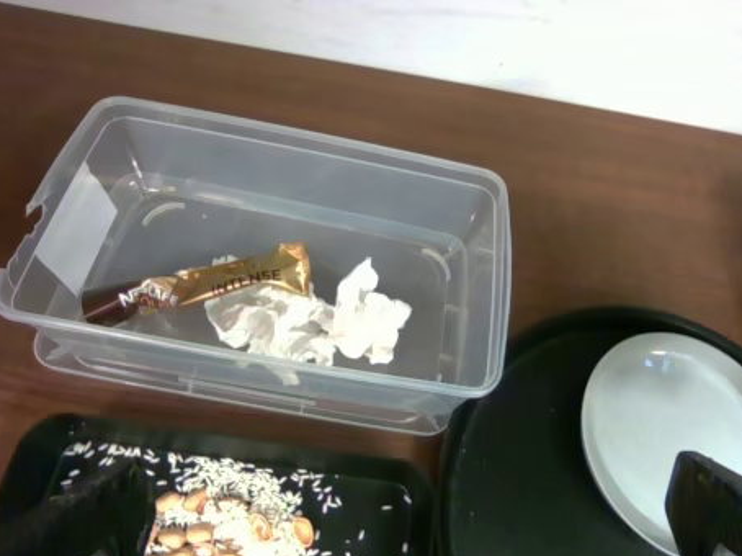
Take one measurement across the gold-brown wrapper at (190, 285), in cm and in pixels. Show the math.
True size ≈ 16.5 cm
Edge pixels: (81, 302), (309, 267)
Size in pixels = √((309 - 81)² + (302 - 267)²) = 231 px
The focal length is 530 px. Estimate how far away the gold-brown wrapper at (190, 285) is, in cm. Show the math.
Depth = focal length × true size / size in pixels = 530 × 16.5 / 231 = 37.9 cm
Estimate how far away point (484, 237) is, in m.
0.429
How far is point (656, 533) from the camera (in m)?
0.407
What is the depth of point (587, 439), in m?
0.423
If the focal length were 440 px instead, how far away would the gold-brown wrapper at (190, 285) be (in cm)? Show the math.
Depth = focal length × true size / size in pixels = 440 × 16.5 / 231 = 31.4 cm
